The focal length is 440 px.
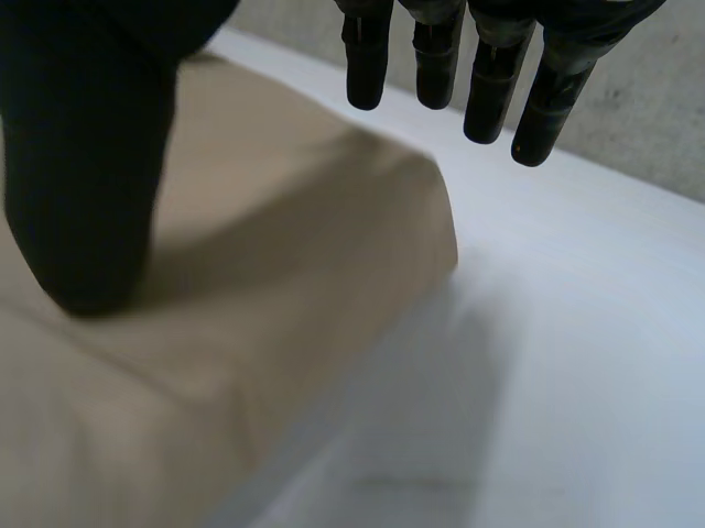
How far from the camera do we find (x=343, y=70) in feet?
2.157

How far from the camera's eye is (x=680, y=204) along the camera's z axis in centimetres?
46.0

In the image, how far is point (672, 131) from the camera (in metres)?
0.471

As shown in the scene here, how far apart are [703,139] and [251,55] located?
1.839 feet

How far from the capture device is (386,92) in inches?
23.47

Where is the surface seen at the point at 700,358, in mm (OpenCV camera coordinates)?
(199, 56, 244)

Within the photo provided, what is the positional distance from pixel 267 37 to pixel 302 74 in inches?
8.08

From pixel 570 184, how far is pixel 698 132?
0.561ft

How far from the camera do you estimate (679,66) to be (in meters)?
0.448

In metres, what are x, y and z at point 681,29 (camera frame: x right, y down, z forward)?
(0.336, -0.235, 0.436)

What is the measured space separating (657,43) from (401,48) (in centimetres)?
30.1

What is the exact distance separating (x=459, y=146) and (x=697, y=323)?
0.261 meters

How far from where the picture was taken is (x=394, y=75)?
0.624 metres

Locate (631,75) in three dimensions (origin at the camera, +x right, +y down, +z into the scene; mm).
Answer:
(311, -204, 472)

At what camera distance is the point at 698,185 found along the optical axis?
476 millimetres

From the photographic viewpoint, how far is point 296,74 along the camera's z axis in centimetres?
57.2

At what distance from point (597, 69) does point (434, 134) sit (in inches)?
8.14

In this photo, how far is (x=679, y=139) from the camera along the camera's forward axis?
0.471 metres
